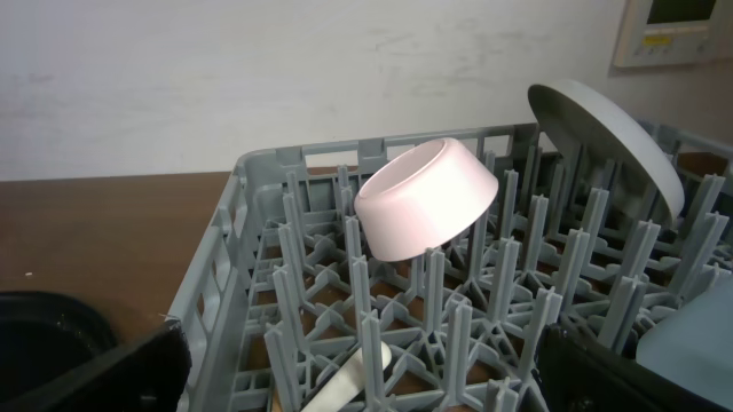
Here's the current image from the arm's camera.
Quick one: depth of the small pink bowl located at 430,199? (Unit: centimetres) Its depth is about 26.1 centimetres.
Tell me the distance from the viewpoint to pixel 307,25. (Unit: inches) It's 21.5 inches away.
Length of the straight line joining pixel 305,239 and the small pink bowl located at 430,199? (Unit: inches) It's about 7.9 inches.
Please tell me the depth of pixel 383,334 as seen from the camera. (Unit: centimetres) 29.0 centimetres from the camera.
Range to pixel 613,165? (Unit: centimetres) The depth is 38.1 centimetres.
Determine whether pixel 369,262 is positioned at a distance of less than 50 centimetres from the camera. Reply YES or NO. YES
